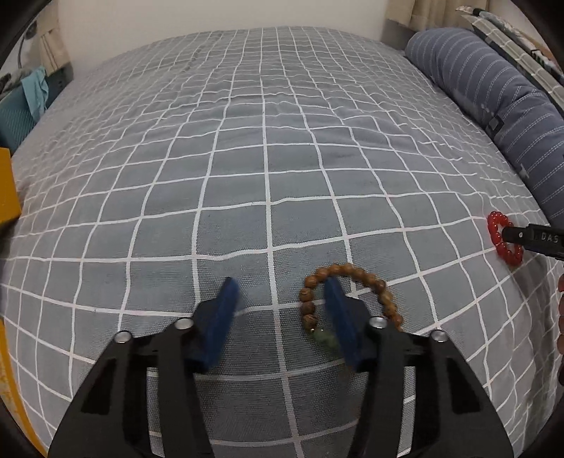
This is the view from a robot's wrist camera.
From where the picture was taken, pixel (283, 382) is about 8.7cm away.
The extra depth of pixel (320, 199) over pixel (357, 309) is 7.5cm.
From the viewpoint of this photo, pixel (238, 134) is 20.9cm away.
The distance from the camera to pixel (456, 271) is 12.3cm.
